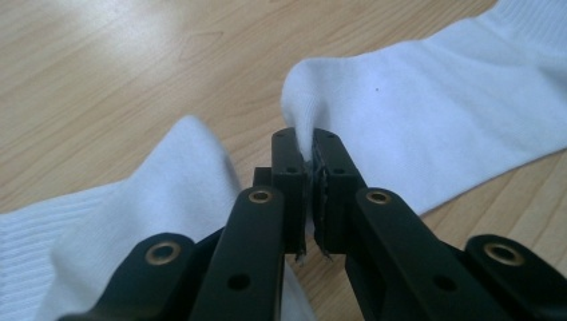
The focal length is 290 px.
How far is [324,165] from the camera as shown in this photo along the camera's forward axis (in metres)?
0.088

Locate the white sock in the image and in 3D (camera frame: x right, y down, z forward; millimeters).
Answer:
(428,126), at (65, -15, 130)

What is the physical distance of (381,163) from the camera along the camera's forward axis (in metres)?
0.122

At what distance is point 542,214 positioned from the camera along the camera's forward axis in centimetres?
12.0

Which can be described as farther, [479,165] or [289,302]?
[479,165]

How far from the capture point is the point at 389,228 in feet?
0.210

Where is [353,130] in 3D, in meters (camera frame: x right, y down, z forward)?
(0.032, -0.014, 0.133)

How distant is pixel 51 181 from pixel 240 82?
0.102m

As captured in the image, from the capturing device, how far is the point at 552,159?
13.0 cm

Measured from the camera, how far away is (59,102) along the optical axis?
0.155 m

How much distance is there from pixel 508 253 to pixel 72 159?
0.171 metres

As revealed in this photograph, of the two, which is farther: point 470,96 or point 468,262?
point 470,96

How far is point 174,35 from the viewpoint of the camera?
0.173 m

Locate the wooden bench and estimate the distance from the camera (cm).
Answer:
(134, 60), 16.6 cm

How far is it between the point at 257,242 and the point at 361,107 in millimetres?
99

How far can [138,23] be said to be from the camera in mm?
179

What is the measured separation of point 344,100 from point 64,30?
17.8 cm

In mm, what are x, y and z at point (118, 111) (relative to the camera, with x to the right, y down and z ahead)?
(-87, -26, 151)
